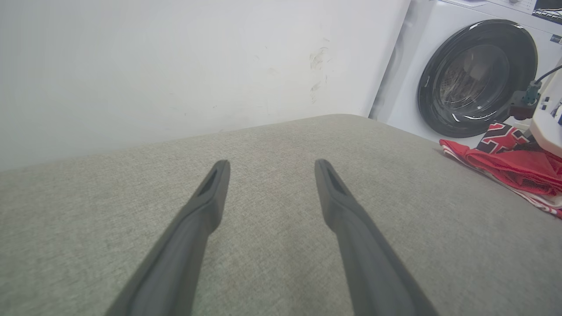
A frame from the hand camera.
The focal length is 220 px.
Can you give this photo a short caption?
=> Gripper over a grey surface near a washing machine
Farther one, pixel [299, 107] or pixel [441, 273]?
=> Pixel [299, 107]
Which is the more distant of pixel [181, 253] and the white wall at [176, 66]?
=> The white wall at [176, 66]
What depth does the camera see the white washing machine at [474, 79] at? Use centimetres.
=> 73.7 centimetres
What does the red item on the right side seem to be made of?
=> It looks like it is made of soft fabric.
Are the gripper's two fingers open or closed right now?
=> Open, with a gap between them
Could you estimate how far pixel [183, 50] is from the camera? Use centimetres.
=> 41.7 centimetres
